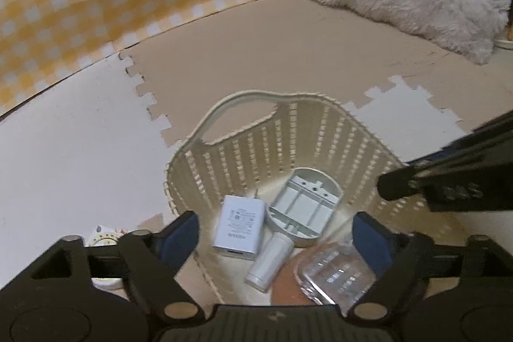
Q1. Hey, how wide's the charger at pixel x=239, y=227, in centimetres? Reply in plain English.
A1. About 3.7 cm across.

Q2. Work out how far the basket at pixel x=322, y=126 is from the charger at pixel x=239, y=227. (Unit: centimetres) Reply in plain English.
A2. Roughly 10.2 cm in a straight line.

